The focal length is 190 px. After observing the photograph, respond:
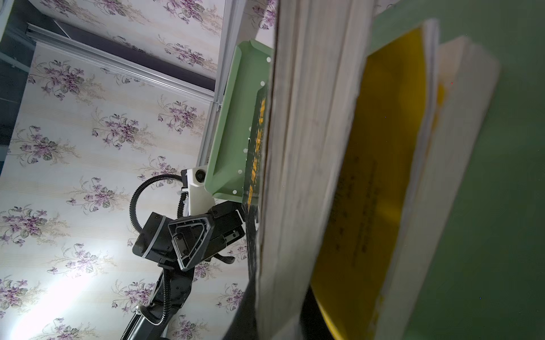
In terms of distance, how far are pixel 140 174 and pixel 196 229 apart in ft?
1.983

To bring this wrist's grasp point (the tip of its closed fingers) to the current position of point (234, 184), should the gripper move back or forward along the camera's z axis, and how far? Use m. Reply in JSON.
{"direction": "forward", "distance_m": 0.186}

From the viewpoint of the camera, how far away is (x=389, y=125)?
7.4cm

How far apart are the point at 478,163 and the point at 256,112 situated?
219 mm

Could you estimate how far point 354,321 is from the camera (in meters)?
0.083

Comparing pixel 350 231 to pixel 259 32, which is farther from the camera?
pixel 259 32

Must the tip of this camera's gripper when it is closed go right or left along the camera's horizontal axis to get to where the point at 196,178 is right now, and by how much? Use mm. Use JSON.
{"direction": "left", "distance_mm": 134}

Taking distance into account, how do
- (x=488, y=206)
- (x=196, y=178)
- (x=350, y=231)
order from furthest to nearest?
(x=196, y=178)
(x=350, y=231)
(x=488, y=206)

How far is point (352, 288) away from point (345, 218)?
2.8 centimetres

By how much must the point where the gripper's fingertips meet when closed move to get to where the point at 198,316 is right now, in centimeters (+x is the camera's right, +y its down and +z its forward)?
(-32.5, 53.1, 70.5)

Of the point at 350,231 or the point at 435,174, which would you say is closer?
the point at 435,174

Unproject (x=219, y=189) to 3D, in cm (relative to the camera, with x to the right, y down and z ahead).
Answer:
(-8.0, 2.9, 27.4)

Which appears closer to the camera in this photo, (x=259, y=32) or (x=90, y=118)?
(x=259, y=32)

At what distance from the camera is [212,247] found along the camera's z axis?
0.297m

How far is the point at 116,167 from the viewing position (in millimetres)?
692

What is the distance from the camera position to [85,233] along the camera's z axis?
0.666 m

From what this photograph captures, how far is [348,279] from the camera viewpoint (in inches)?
3.47

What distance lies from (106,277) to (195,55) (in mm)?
802

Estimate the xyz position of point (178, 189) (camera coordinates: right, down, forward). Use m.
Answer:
(-0.389, 0.079, 0.764)

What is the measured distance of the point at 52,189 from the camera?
63.3cm

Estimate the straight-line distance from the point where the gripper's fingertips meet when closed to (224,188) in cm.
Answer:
19.7

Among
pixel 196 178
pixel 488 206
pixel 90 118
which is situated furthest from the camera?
pixel 90 118

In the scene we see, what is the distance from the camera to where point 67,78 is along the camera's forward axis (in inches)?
24.98

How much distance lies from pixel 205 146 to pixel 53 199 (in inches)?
19.95

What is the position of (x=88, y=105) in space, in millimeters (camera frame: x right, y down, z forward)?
(-646, -203, 657)

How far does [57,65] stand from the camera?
2.048ft

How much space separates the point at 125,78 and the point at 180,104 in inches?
7.47
